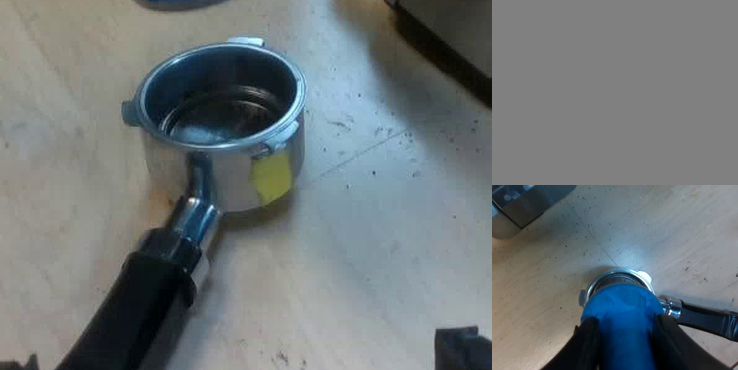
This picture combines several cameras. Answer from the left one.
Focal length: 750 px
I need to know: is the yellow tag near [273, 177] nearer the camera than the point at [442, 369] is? No.
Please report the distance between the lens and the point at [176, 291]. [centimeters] 23.4 cm.
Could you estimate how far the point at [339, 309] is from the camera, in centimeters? 25.3 cm.
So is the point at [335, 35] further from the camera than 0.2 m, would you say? Yes.
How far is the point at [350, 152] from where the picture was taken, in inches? 11.7 in.
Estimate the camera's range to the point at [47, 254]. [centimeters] 27.1 cm.
